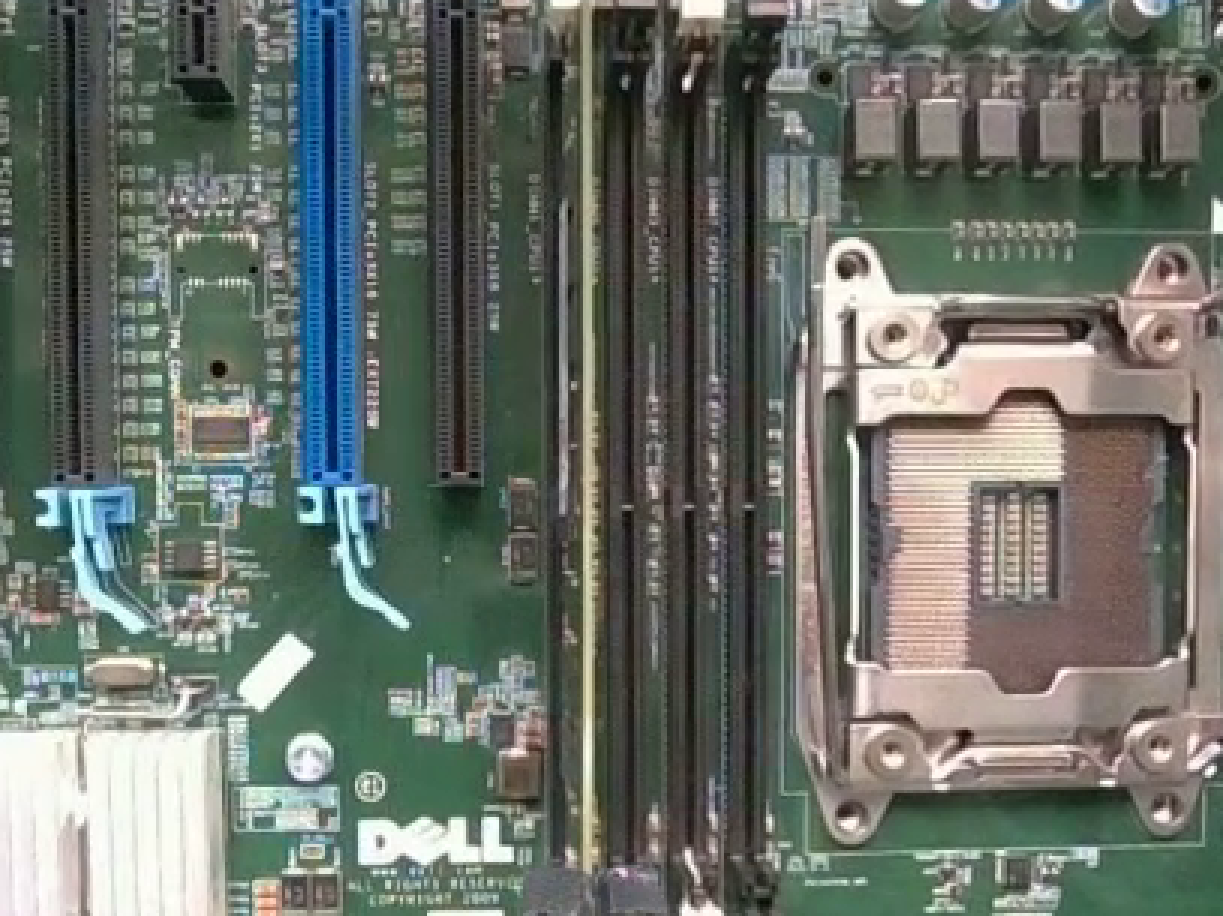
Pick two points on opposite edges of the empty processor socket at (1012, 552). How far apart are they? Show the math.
Actual span ≈ 8.4 cm
Endpoints: (1008, 298), (1016, 788)
Apparent span = sqrt((1016 - 1008)^2 + (788 - 298)^2) = 490 px
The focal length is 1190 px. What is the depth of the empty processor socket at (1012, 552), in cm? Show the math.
Distance = focal length * actual span / apparent span = 1190 * 8.4 / 490 = 20.4 cm
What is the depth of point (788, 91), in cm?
20.2
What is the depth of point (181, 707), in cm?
19.7
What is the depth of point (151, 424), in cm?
19.9
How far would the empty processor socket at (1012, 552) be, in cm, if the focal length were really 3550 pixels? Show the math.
Distance = focal length * actual span / apparent span = 3550 * 8.4 / 490 = 60.9 cm
